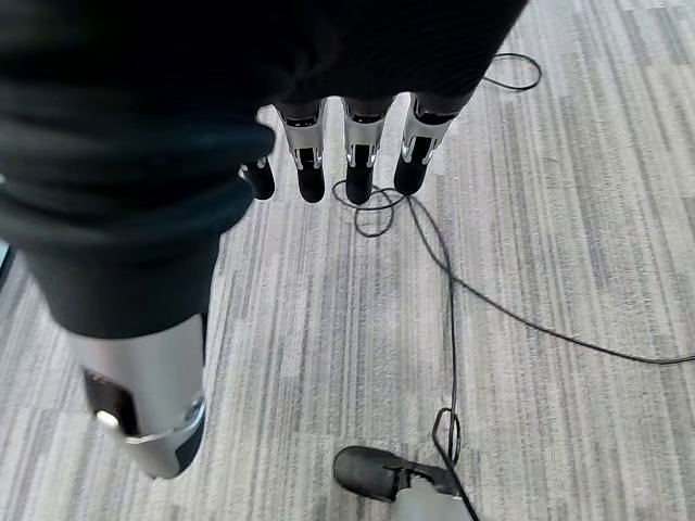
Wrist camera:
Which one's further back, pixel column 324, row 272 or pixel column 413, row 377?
Pixel column 324, row 272.
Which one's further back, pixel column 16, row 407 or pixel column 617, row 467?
Pixel column 16, row 407.
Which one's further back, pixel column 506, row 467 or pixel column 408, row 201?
Pixel column 408, row 201.
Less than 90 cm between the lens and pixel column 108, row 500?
Yes.
